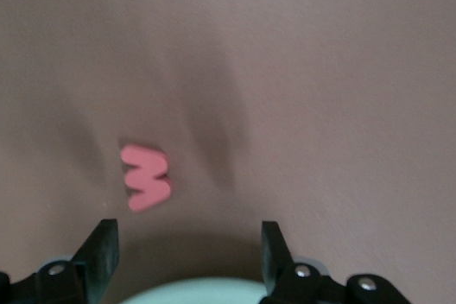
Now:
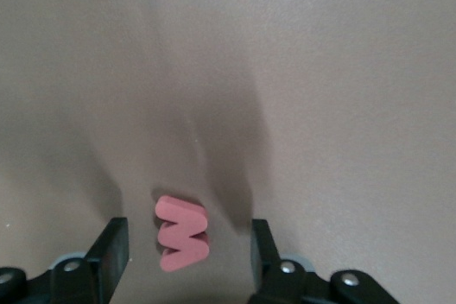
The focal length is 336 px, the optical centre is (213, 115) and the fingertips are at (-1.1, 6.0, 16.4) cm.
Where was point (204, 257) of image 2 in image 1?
[166, 197]
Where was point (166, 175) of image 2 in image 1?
[131, 128]
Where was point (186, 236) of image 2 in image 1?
[149, 178]
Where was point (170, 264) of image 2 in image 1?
[136, 204]
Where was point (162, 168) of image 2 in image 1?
[128, 123]
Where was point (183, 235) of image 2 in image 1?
[146, 177]
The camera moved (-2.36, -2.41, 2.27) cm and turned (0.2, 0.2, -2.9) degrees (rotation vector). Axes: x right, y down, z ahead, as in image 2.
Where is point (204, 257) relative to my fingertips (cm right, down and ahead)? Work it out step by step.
Same point in image 1: (166, 197)
Lens distortion: small
Corrected for the turn = (166, 197) rotated by (-0.2, -0.2, 2.9) degrees = (161, 196)
Shift in y = 196 − 257 = -61 px
Pixels from centre = 196 − 115 = 81 px
Depth = (focal length × move down − pixels from centre × move ahead) ÷ shift = (336 × (-2.41) − 81 × 2.27) ÷ (-61) = (-809.76 − 183.87) ÷ (-61) = -993.63 ÷ (-61) = 16.3 cm
Right of the camera = (x − centre x) × depth ÷ focal length = (204 − 213) × 16.3 ÷ 336 = -0.4 cm
Down from the camera = (y − centre y) × depth ÷ focal length = (257 − 115) × 16.3 ÷ 336 = 6.9 cm
From the fingertips = (right, down, depth) − fingertips = (-0.4, 6.9, 16.3) − (-1.1, 6.0, 16.4) = (0.7, 0.9, -0.1) cm
Between the fingers? yes
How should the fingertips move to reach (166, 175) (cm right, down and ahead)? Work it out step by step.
Same point in image 1: (131, 128)
Lens distortion: small
Corrected for the turn = (131, 128) rotated by (-0.2, -0.2, 2.9) degrees = (129, 125)
Shift in y = 125 − 175 = -50 px
Pixels from centre = 125 − 115 = 10 px
Depth = (focal length × move down − pixels from centre × move ahead) ÷ shift = (336 × (-2.41) − 10 × 2.27) ÷ (-50) = (-809.76 − 22.7) ÷ (-50) = -832.46 ÷ (-50) = 16.6 cm
Right of the camera = (x − centre x) × depth ÷ focal length = (166 − 213) × 16.6 ÷ 336 = -2.3 cm
Down from the camera = (y − centre y) × depth ÷ focal length = (175 − 115) × 16.6 ÷ 336 = 3.0 cm
From the fingertips = (right, down, depth) − fingertips = (-2.3, 3.0, 16.6) − (-1.1, 6.0, 16.4) = (-1.2, -3.0, 0.2) cm
Between the fingers? no
